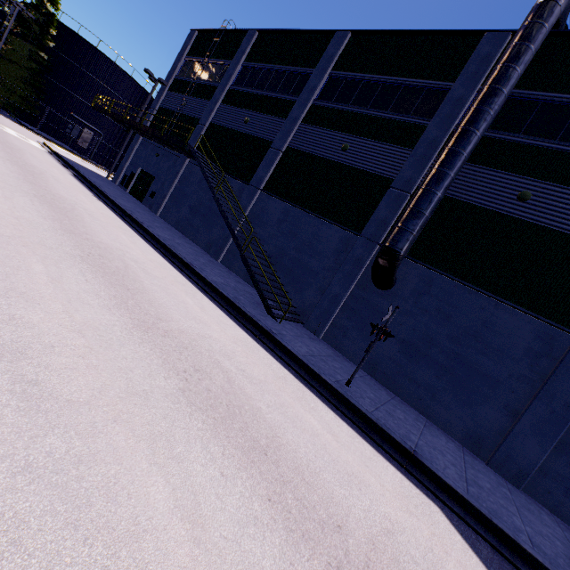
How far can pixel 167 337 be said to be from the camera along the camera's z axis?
228 inches

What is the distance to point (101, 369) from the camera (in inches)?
156

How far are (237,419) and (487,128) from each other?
14167 mm

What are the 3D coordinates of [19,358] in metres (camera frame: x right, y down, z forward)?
(-3.14, 0.87, 3.37)

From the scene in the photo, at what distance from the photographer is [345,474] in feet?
16.0

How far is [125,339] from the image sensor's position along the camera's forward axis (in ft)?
16.1

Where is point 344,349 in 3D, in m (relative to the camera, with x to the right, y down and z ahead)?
(2.58, 2.81, 12.41)

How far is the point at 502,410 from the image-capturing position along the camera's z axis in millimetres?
9383

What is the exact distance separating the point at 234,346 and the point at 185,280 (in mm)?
4207

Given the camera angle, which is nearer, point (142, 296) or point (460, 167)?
point (142, 296)

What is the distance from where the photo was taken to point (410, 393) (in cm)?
1080

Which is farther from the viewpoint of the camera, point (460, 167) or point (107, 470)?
point (460, 167)

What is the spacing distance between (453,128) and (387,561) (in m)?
14.5

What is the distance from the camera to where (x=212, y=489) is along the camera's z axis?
320 centimetres

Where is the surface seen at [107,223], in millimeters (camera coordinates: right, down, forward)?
(-7306, -2509, 11719)

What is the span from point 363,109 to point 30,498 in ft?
56.8

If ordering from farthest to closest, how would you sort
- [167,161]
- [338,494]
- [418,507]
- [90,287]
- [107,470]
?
[167,161]
[90,287]
[418,507]
[338,494]
[107,470]

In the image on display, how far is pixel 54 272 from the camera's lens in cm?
567

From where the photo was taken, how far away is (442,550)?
4.45 meters

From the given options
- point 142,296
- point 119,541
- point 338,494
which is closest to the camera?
point 119,541

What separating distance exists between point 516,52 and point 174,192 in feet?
65.3

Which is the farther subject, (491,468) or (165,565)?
(491,468)

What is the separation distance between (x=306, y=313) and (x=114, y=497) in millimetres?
11400
